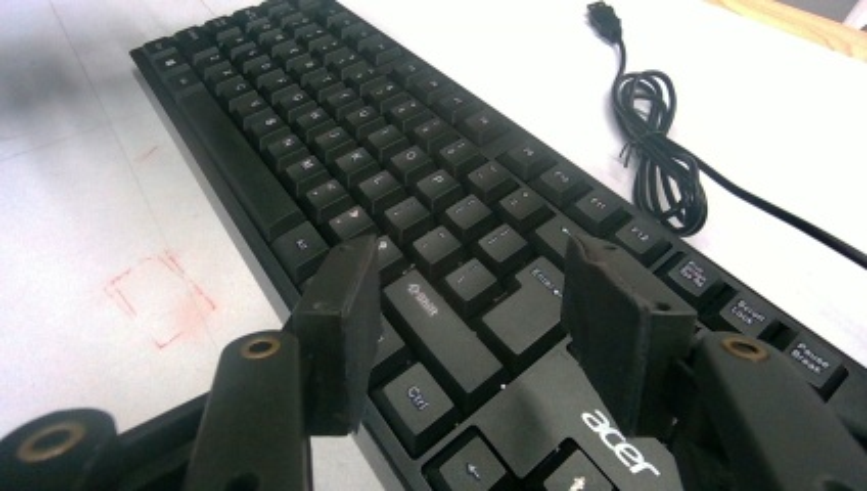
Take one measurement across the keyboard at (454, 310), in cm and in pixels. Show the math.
Actual span: about 13.6 cm
Opposite edges: (360, 445), (562, 157)
Apparent span = sqrt((562 - 360)^2 + (445 - 157)^2) = 352 px
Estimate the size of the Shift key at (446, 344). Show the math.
Actual span: about 4.7 cm
Opposite edges: (395, 283), (489, 396)
Apparent span = sqrt((489 - 395)^2 + (396 - 283)^2) = 147 px
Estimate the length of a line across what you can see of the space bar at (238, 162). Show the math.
Actual span: about 1.5 cm
Opposite edges: (224, 173), (252, 152)
Apparent span = sqrt((252 - 224)^2 + (173 - 152)^2) = 35 px
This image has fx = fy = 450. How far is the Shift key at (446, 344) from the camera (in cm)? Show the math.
Distance from the camera = focal length * actual span / apparent span = 450 * 4.7 / 147 = 14.4 cm
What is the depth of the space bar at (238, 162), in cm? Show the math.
Distance from the camera = focal length * actual span / apparent span = 450 * 1.5 / 35 = 19.3 cm
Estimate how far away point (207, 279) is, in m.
0.179
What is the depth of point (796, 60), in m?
0.282
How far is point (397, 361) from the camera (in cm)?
13.7
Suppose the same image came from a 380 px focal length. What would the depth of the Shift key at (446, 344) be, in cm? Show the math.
Distance from the camera = focal length * actual span / apparent span = 380 * 4.7 / 147 = 12.1 cm
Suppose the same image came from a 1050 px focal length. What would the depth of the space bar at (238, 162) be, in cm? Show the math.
Distance from the camera = focal length * actual span / apparent span = 1050 * 1.5 / 35 = 45.0 cm
